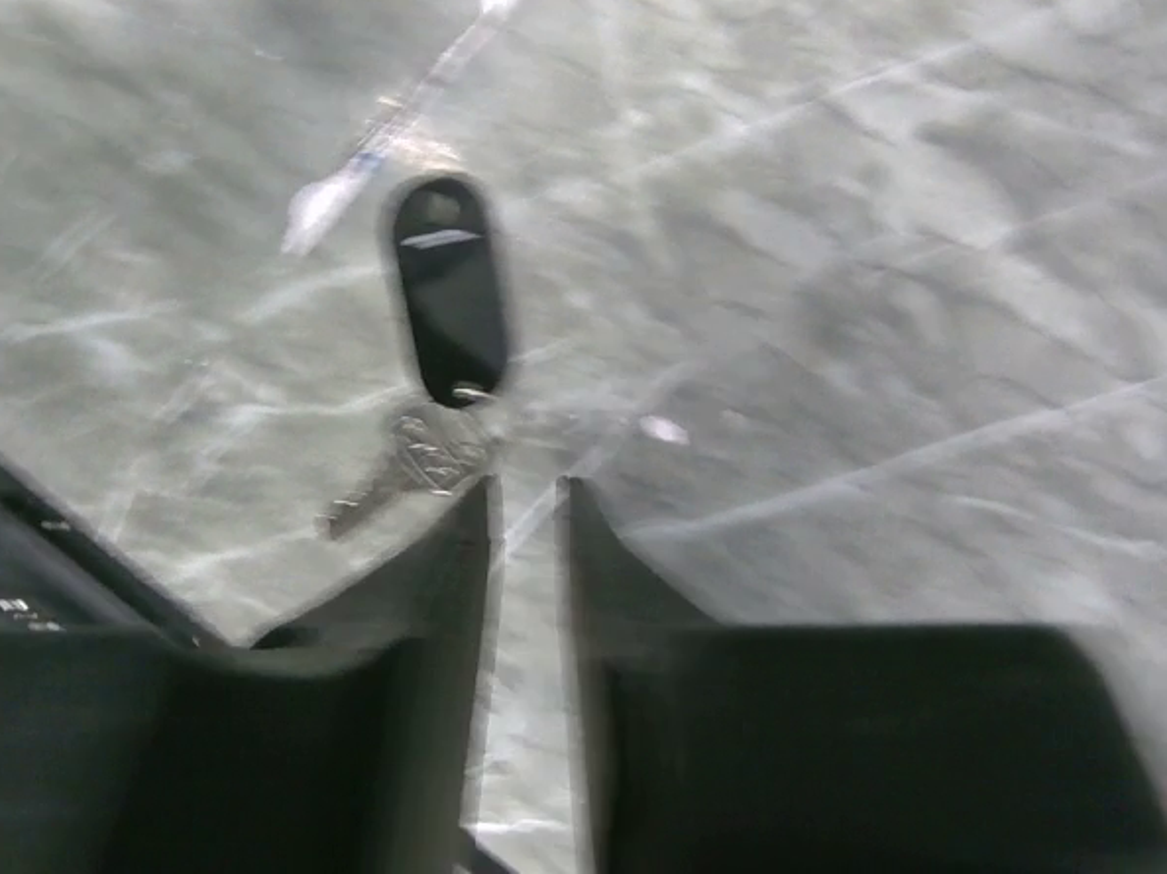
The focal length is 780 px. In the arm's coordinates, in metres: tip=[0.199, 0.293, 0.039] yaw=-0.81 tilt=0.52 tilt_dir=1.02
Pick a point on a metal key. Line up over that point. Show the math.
Metal key: pixel (441, 446)
Spot straight below the gripper: (549, 434)
Gap right in the image ≈ -0.025 m
Gap up in the image ≈ -0.005 m
Image right, in the arm's axes = (cos(yaw), sin(yaw)) = (cos(-0.81), sin(-0.81)) = (0.689, -0.724)
Image up, in the arm's axes = (-sin(yaw), cos(yaw)) = (0.724, 0.689)
Move = gap right × image right + gap up × image up = -0.025 × (0.689, -0.724) + (-0.005) × (0.724, 0.689) = (-0.021, 0.015) m
Target = tip + move = (0.199, 0.293) + (-0.021, 0.015) = (0.178, 0.308) m
Length of the move = √((-0.021)² + 0.015²) = 0.026 m
Lined up before moving (within 0.02 m)? 0.026 ≥ 0.02, so no
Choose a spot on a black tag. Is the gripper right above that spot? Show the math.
Black tag: pixel (441, 236)
Spot straight below the gripper: (549, 434)
Gap right in the image ≈ -0.022 m
Gap up in the image ≈ 0.044 m
Image right, in the arm's axes = (cos(yaw), sin(yaw)) = (cos(-0.81), sin(-0.81)) = (0.689, -0.724)
Image up, in the arm's axes = (-sin(yaw), cos(yaw)) = (0.724, 0.689)
Move = gap right × image right + gap up × image up = -0.022 × (0.689, -0.724) + 0.044 × (0.724, 0.689) = (0.017, 0.046) m
Target = tip + move = (0.199, 0.293) + (0.017, 0.046) = (0.216, 0.339) m
Length of the move = √(0.017² + 0.046²) = 0.049 m
Lined up (within 0.02 m)? 0.049 ≥ 0.02, so no
